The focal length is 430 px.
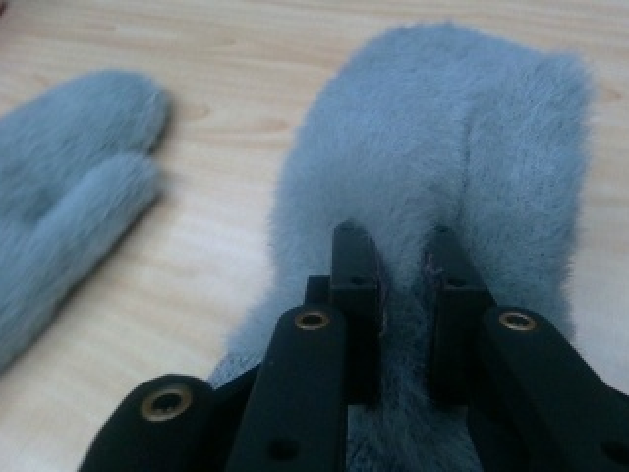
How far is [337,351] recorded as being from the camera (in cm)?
6.2

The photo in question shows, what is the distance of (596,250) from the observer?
0.167 metres

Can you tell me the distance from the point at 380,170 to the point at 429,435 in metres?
0.058

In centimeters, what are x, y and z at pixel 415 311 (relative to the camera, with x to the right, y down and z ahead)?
(2.1, 1.6, 8.8)

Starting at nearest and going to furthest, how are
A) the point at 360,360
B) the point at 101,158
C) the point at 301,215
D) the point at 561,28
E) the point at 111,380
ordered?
the point at 360,360, the point at 301,215, the point at 111,380, the point at 101,158, the point at 561,28

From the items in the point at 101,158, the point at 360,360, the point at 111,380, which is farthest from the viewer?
the point at 101,158

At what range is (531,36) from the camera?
0.242 m

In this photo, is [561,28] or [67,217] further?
[561,28]

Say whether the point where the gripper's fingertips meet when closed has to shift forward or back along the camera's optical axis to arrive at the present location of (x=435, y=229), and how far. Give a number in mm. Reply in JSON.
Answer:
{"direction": "back", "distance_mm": 19}

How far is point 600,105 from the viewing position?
0.206 meters

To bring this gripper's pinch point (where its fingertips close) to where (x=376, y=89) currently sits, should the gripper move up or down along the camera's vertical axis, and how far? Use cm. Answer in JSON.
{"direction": "up", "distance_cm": 4.9}

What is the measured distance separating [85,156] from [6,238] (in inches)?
2.03

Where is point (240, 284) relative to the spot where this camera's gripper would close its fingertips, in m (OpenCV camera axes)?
(-0.049, 0.014, 0.077)

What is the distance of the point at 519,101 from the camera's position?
0.355 ft

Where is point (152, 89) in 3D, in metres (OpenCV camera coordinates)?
(-0.086, -0.079, 0.236)

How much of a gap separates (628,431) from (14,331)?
20.3 centimetres

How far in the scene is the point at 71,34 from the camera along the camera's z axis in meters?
0.322

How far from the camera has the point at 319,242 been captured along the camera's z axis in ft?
0.342

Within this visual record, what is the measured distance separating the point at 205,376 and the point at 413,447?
0.361ft

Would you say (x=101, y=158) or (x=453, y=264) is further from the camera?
(x=101, y=158)

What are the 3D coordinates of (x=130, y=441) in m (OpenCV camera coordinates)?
(-0.021, 0.024, 0.050)

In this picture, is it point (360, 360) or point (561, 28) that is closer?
point (360, 360)

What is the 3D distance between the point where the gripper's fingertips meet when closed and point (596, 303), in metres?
0.104

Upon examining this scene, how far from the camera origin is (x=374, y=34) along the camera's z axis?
265mm

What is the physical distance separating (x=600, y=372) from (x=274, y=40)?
25.6 centimetres

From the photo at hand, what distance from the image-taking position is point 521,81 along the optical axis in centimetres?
11.2

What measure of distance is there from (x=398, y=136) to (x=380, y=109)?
0.014 metres
